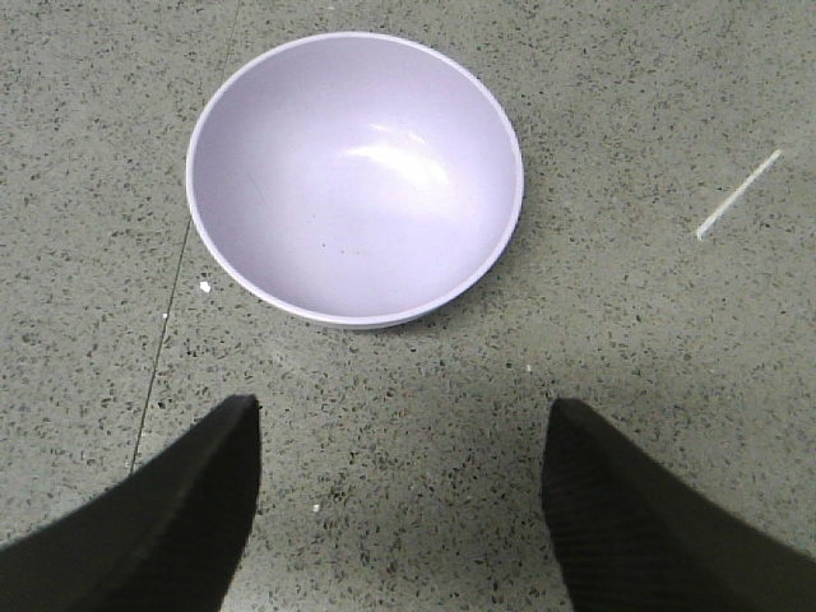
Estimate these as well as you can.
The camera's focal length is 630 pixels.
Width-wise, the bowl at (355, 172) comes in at 0.13 meters.
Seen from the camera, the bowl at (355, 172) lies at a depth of 0.30 meters.
